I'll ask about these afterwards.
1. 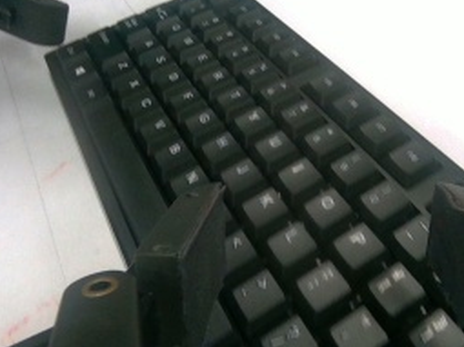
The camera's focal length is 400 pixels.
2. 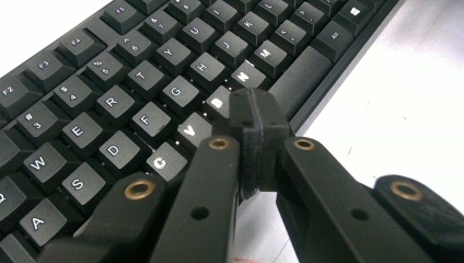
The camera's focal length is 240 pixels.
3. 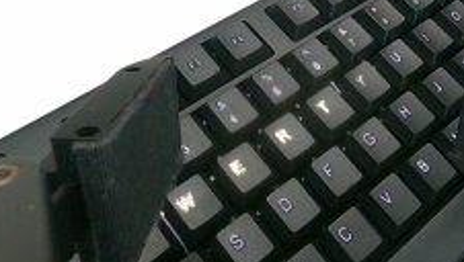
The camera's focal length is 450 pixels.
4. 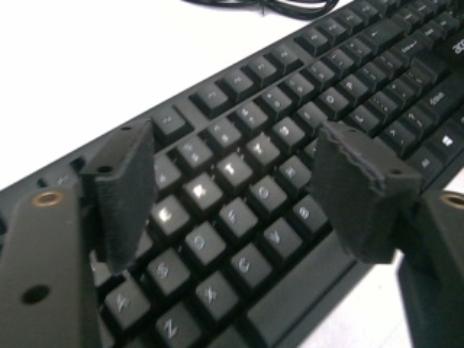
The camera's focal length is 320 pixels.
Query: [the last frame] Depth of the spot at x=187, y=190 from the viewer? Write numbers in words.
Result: one hundred forty-one millimetres
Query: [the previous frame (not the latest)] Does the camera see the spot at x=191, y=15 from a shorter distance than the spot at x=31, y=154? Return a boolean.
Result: false
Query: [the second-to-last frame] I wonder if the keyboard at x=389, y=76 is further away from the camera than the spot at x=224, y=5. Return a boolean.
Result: false
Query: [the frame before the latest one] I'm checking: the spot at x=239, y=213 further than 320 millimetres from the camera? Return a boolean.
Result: false
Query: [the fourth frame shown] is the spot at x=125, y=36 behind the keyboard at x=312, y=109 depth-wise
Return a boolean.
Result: true
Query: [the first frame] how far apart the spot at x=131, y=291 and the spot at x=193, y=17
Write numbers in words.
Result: two hundred ten millimetres
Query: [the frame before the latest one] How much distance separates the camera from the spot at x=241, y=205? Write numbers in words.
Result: one hundred forty millimetres
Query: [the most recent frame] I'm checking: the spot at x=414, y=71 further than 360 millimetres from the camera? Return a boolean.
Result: false
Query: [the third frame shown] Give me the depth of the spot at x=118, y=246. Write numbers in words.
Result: eighty-three millimetres
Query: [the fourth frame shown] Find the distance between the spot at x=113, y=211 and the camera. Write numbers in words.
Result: seventy-seven millimetres
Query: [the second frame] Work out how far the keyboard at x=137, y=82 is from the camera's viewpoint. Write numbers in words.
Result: one hundred fourteen millimetres
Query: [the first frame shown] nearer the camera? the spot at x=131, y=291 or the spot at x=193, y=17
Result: the spot at x=131, y=291
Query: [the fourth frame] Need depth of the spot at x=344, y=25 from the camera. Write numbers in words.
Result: two hundred fifteen millimetres
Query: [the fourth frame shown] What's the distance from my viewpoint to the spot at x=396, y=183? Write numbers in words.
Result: seventy-eight millimetres
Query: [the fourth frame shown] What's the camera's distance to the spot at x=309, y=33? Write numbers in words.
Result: two hundred four millimetres
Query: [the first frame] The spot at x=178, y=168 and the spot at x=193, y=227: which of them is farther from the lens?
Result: the spot at x=178, y=168
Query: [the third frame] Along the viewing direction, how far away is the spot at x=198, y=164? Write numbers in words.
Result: one hundred forty-six millimetres
